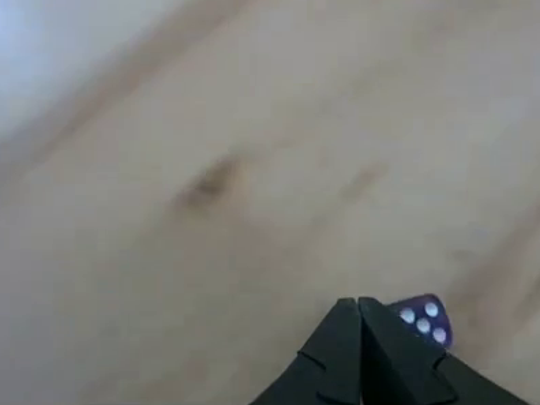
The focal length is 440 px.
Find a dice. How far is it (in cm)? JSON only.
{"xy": [422, 314], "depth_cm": 10.8}
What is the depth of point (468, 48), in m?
0.132
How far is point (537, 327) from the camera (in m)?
0.114
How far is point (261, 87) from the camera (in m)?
0.122
